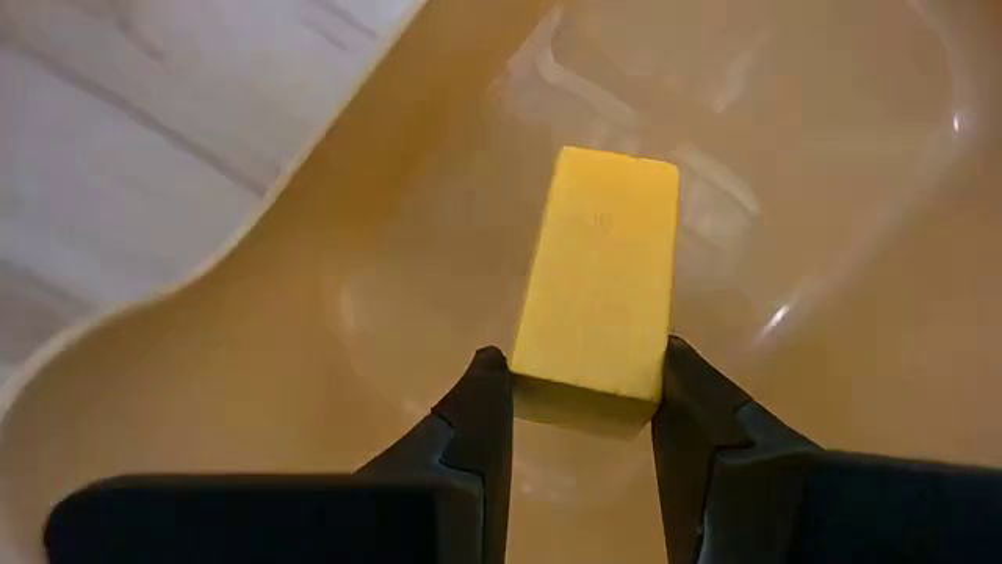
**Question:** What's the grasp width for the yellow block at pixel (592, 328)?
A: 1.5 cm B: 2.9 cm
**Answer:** B: 2.9 cm

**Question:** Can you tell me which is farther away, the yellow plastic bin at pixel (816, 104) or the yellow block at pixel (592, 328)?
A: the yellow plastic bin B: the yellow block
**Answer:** A: the yellow plastic bin

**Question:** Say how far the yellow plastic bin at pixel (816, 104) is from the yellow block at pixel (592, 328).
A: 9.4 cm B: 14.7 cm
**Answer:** B: 14.7 cm

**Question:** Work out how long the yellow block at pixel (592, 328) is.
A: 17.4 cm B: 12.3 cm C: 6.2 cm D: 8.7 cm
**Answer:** C: 6.2 cm

